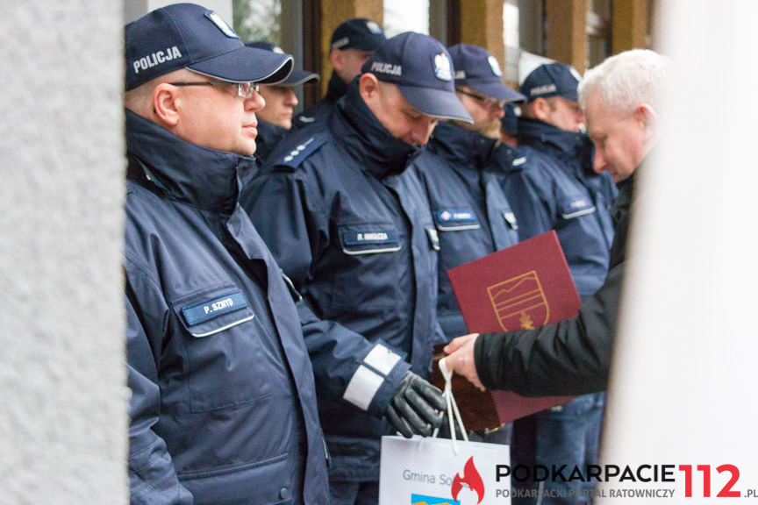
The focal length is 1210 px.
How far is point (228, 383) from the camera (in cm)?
203.4
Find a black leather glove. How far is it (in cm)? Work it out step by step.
Position in the image: (416, 407)
Edges: (410, 437), (420, 377)
Span in pixels = sqrt((420 - 410)^2 + (437 - 377)^2) = 61 px
Physical span ≈ 12.2 cm
Distance = focal length * physical span / span in pixels = 1210 * 12.2 / 61 = 242.0 cm
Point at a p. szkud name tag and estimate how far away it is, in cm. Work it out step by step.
Position in the image: (214, 308)
Edges: (184, 317), (246, 298)
Span in pixels = sqrt((246 - 184)^2 + (317 - 298)^2) = 65 px
Physical span ≈ 10.8 cm
Distance = focal length * physical span / span in pixels = 1210 * 10.8 / 65 = 201.0 cm
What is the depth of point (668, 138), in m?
1.548
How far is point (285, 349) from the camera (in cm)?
214.3
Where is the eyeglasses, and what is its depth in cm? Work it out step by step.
Position in the image: (240, 87)
Edges: (169, 82), (258, 88)
Span in pixels = sqrt((258 - 169)^2 + (88 - 82)^2) = 89 px
Physical span ≈ 16.3 cm
Distance = focal length * physical span / span in pixels = 1210 * 16.3 / 89 = 221.6 cm
